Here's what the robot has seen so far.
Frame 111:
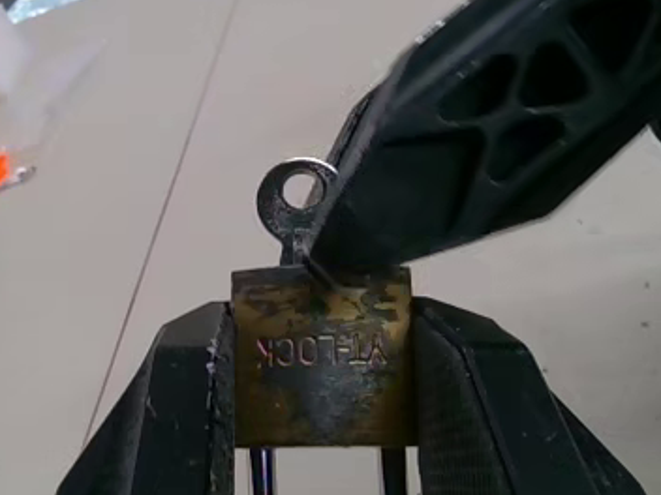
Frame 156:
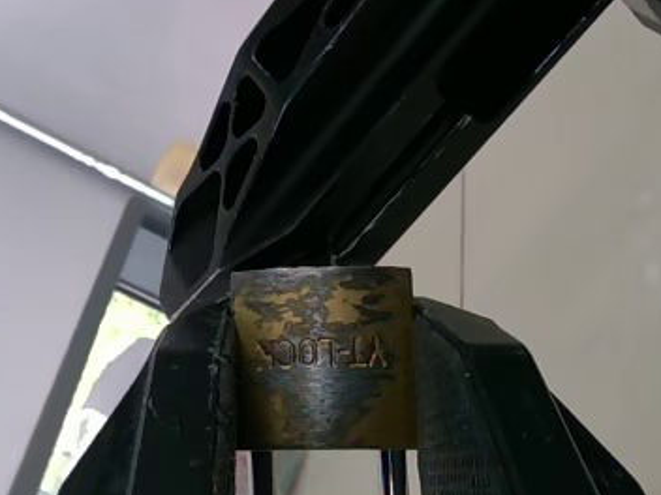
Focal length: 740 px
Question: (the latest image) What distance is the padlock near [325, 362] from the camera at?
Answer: 3.7 inches

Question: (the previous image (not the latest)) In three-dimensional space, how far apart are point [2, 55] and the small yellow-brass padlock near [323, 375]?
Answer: 23.9 inches

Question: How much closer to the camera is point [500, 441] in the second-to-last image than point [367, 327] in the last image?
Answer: 1.1 inches

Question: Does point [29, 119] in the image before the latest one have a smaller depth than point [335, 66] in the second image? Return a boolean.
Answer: False

